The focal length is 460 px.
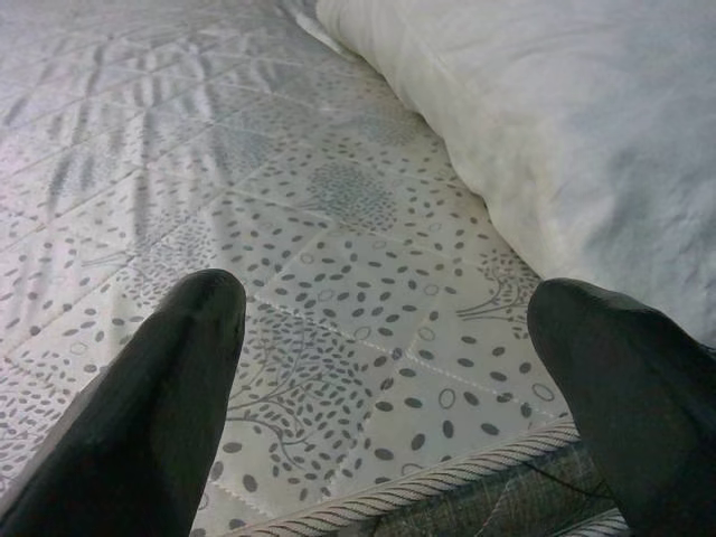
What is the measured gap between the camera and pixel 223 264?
0.304 m

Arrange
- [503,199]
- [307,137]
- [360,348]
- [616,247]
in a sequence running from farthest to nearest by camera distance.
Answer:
[307,137]
[503,199]
[360,348]
[616,247]

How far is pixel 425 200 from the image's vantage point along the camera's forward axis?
363 mm

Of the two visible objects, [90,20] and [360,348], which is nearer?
[360,348]

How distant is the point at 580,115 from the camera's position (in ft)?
0.743

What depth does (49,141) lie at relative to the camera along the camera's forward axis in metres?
0.456

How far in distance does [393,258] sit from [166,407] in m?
0.248

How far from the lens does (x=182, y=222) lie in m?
0.343

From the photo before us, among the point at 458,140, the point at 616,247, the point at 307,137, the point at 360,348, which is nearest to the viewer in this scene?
the point at 616,247

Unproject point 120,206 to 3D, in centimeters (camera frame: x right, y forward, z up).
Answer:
(-19.4, 36.3, 5.0)

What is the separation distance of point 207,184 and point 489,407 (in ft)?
0.936

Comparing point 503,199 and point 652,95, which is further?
point 503,199

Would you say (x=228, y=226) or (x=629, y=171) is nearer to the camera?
(x=629, y=171)

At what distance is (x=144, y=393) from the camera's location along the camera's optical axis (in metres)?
0.062

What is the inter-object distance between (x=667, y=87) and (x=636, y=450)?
0.214m

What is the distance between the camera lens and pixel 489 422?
0.719 ft

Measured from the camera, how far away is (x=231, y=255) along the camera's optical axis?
0.311 m

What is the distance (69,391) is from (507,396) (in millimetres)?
227

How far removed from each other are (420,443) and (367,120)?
0.351 metres

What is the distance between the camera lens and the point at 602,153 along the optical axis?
217 millimetres

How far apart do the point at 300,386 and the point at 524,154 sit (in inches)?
6.71

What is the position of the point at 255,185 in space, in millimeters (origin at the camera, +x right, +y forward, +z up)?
(-88, 377, 69)

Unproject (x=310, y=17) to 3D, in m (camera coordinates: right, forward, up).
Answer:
(-0.086, 0.748, 0.416)
